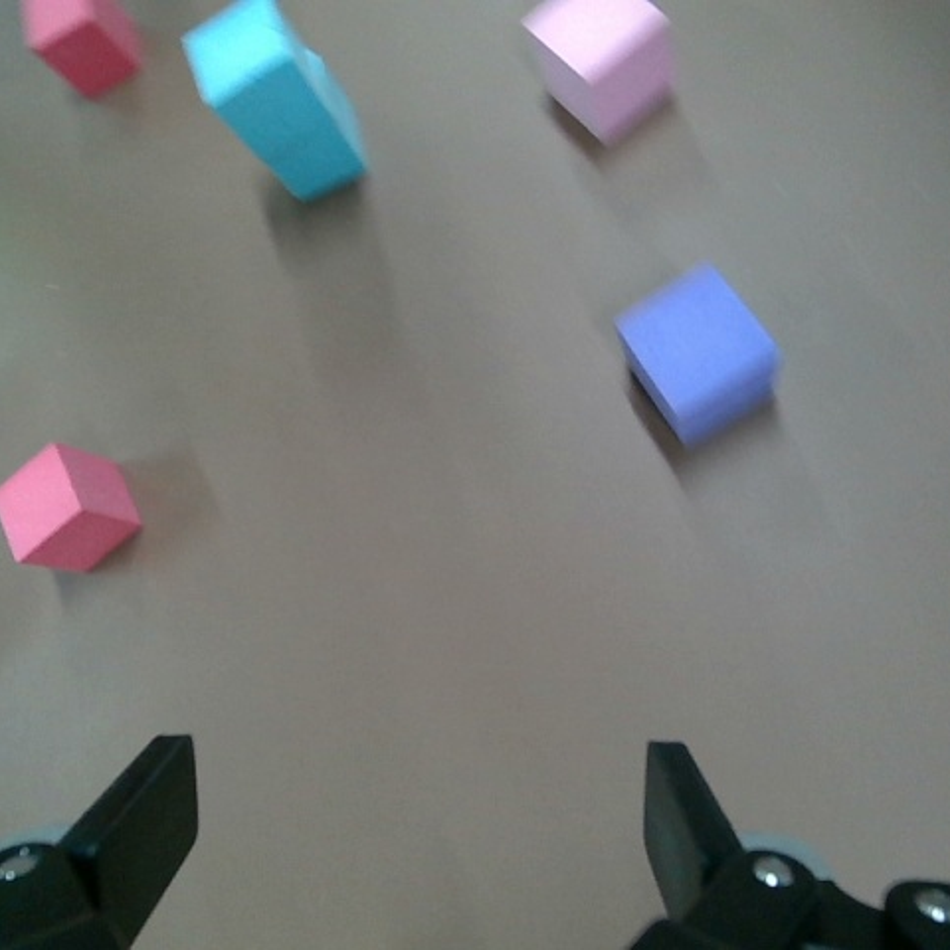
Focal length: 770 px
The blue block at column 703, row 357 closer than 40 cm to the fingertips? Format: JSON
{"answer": true}
